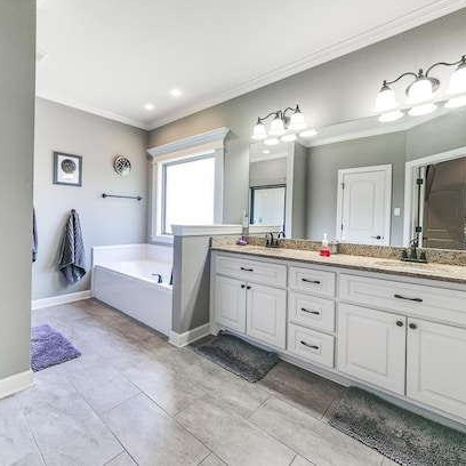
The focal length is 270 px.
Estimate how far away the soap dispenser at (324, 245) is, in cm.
240.6
